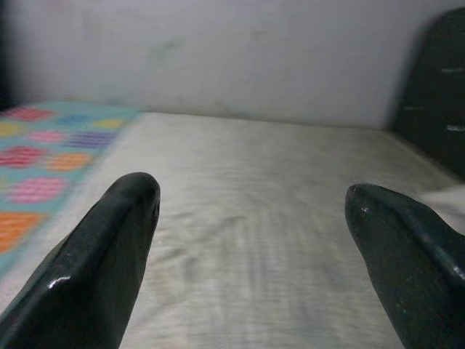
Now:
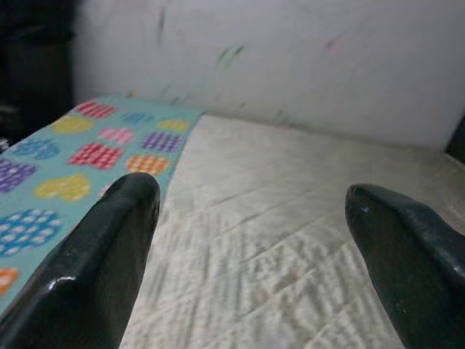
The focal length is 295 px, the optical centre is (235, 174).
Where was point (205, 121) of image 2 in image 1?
[141, 117]
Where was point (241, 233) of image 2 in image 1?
hidden
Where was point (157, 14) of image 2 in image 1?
[83, 16]
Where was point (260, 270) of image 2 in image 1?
hidden
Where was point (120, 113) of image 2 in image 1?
[52, 116]
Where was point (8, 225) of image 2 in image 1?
out of view
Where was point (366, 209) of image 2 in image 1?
on the gripper
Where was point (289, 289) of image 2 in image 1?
[168, 263]
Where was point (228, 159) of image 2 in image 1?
[152, 151]
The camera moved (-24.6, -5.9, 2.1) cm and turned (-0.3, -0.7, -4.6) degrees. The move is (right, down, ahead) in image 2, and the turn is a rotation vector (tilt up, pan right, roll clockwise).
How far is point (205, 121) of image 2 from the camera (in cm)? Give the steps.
Same point in image 1: (141, 117)
Lens distortion: small
Corrected for the turn = (141, 117) rotated by (0.3, 0.7, 4.6) degrees = (150, 108)
Parallax in x = 150 - 205 = -55 px
Pixels from centre = 150 - 235 = -85 px
Depth = (focal length · move right - pixels from centre · move ahead) / parallax = (295 · (-24.6) - (-85) · 2.1) / (-55) = (-7257 - (-178.5)) / (-55) = -7078.5 / (-55) = 128.7 cm
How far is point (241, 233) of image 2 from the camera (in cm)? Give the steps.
Same point in image 1: hidden, so can't triangulate
Estimated depth ≈ 68.8 cm
